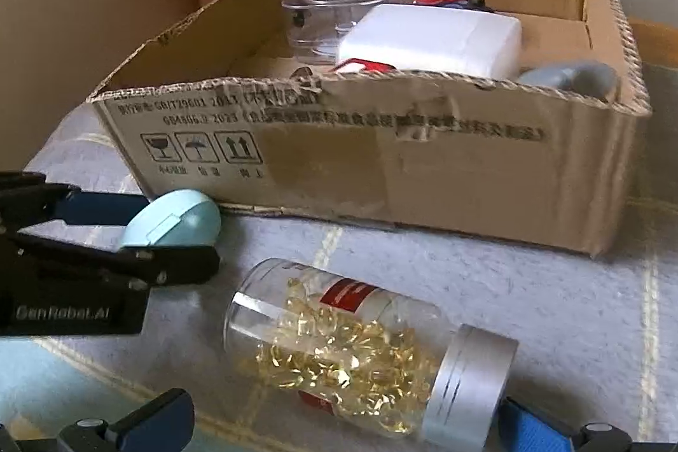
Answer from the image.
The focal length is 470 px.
The span of the small bottle at pixel (380, 359) from edge to edge is 44 mm.
The cardboard box at pixel (206, 109) and the small bottle at pixel (380, 359) are 127 mm apart.
In terms of distance to the camera, between the small bottle at pixel (380, 359) and the cardboard box at pixel (206, 109) the larger belongs to the cardboard box.
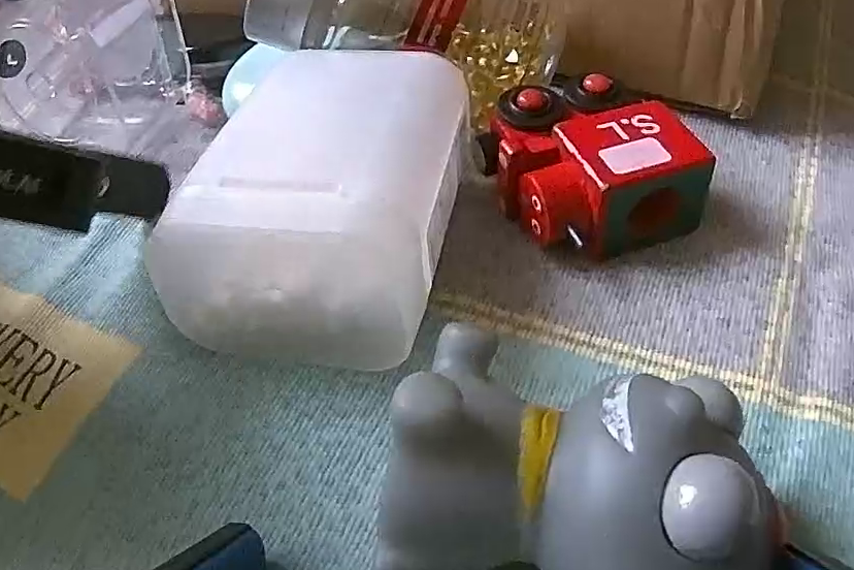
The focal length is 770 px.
The span of the red toy train at pixel (594, 163) from edge to edge is 57 mm.
The red toy train at pixel (594, 163) and the grey toy animal at pixel (634, 495) are 109 mm apart.
In terms of distance to the camera, between the frosted white container at pixel (296, 243) and the red toy train at pixel (594, 163) the larger belongs to the red toy train.
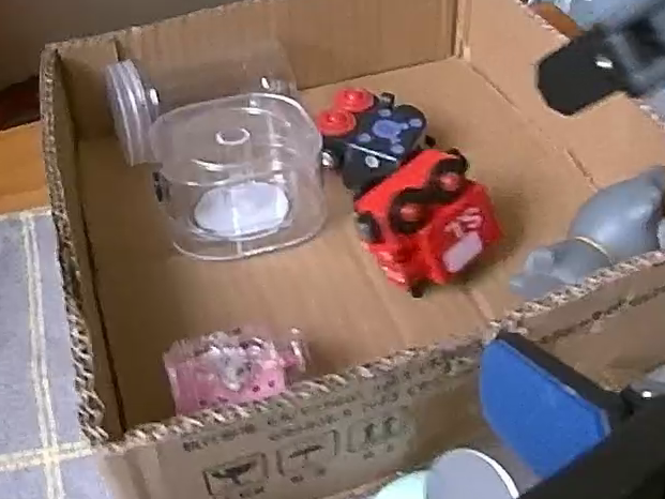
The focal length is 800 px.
The span of the red toy car at pixel (426, 222) from edge to edge is 53 mm.
The cardboard box at pixel (391, 391) and the red toy car at pixel (426, 222) are 93 mm apart.
In terms of distance to the camera, between the red toy car at pixel (426, 222) and the cardboard box at pixel (391, 391) the larger belongs to the red toy car.
